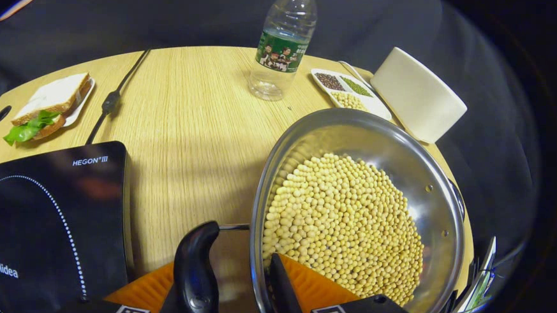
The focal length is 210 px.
* **range to the spot at pixel column 81, row 289 (m):** 0.05
* **far object the spot at pixel column 115, row 276 vs the spot at pixel column 107, row 173:** spot at pixel column 107, row 173
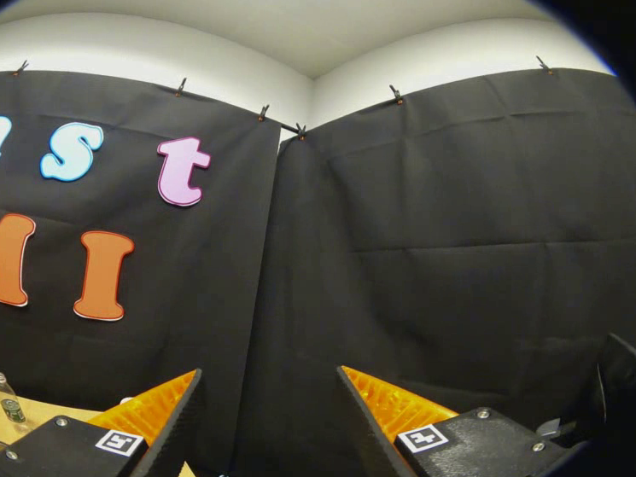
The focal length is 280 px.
* **range to the spot at pixel column 159, row 64 (m):** 1.26
* **far object the spot at pixel column 201, row 335 vs the spot at pixel column 218, row 131:** spot at pixel column 218, row 131
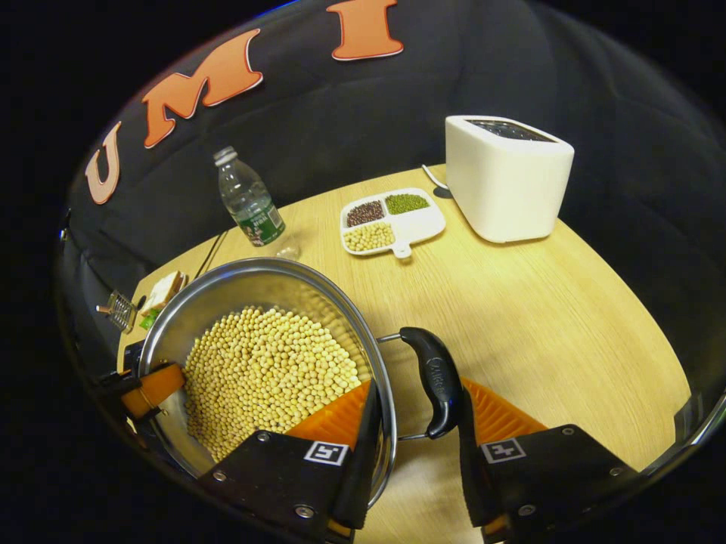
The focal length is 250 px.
* **range to the spot at pixel column 460, row 413 (m):** 0.09
* **far object the spot at pixel column 416, row 133 vs the spot at pixel column 494, row 137:** spot at pixel column 416, row 133
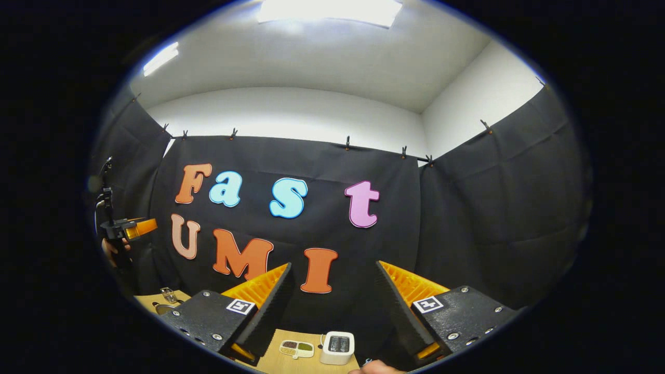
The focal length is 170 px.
* **range to the spot at pixel column 469, row 176 (m):** 0.55
* **far object the spot at pixel column 360, row 66 vs the spot at pixel column 256, row 232:** spot at pixel column 360, row 66
